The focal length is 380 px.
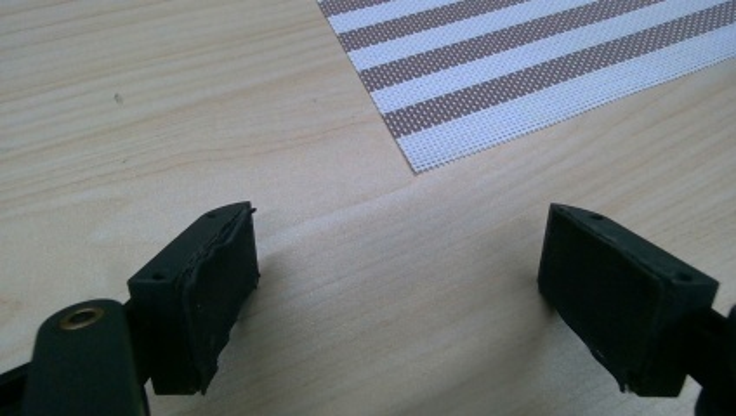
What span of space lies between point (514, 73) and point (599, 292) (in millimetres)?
97

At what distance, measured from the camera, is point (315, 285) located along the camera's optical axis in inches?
4.07

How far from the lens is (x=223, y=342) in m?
0.074

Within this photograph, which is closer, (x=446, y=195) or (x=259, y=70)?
(x=446, y=195)

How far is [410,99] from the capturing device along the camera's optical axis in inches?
5.28

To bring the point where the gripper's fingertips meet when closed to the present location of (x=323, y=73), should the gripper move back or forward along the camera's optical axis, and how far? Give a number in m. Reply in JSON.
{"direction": "forward", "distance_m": 0.027}

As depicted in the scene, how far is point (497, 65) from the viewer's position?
143 mm

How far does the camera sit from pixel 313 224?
4.40 inches

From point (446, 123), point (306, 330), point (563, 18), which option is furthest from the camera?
point (563, 18)

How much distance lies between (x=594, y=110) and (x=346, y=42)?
0.095m

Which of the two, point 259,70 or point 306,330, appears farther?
point 259,70

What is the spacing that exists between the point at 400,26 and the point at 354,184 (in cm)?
7.7

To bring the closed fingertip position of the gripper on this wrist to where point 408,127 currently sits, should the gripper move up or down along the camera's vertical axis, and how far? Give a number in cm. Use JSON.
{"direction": "up", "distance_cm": 3.5}

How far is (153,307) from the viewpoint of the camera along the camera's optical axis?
6.1 centimetres

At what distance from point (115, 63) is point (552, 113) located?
164 mm

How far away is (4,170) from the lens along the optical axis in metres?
0.120

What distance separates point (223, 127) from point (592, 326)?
4.72 inches

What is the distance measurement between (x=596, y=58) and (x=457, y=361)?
12.7 cm

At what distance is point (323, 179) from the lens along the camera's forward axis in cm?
11.9

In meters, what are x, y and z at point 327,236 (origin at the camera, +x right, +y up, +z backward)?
(-0.012, -0.008, -0.110)

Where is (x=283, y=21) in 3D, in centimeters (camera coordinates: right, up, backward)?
(-3.5, 7.7, -15.4)

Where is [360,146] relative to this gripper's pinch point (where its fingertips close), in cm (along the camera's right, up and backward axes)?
(-1.2, 2.8, -1.1)

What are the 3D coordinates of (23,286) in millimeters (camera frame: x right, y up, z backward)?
(-95, -22, -103)

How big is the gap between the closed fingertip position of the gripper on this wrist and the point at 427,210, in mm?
11

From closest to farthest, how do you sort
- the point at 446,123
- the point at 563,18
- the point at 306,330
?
the point at 306,330
the point at 446,123
the point at 563,18

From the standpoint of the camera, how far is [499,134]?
127mm

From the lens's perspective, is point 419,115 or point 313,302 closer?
point 313,302
